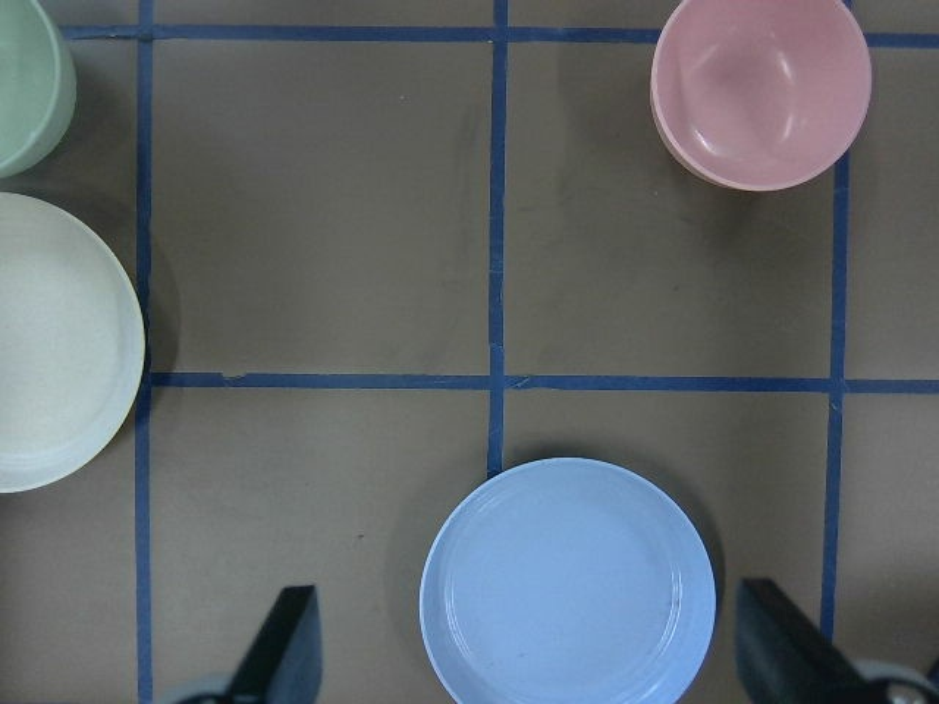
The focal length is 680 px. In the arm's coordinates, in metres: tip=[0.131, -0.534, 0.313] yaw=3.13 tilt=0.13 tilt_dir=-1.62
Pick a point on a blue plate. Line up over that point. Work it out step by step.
Blue plate: at (568, 583)
Going straight down, the gripper lands at: (489, 444)
Offset right in the picture ≈ 0.053 m
Offset up in the picture ≈ -0.098 m
Picture right, in the arm's axes = (cos(yaw), sin(yaw)) = (cos(3.13), sin(3.13)) = (-1.000, 0.012)
Picture up, in the arm's axes = (-sin(yaw), cos(yaw)) = (-0.012, -1.000)
Move = offset right × picture right + offset up × picture up = 0.053 × (-1.000, 0.012) + (-0.098) × (-0.012, -1.000) = (-0.052, 0.099) m
New position = tip + move = (0.131, -0.534) + (-0.052, 0.099) = (0.079, -0.435) m
Length of the move = √((-0.052)² + 0.099²) = 0.112 m
Already lined up (within 0.02 m)? 0.112 ≥ 0.02, so no
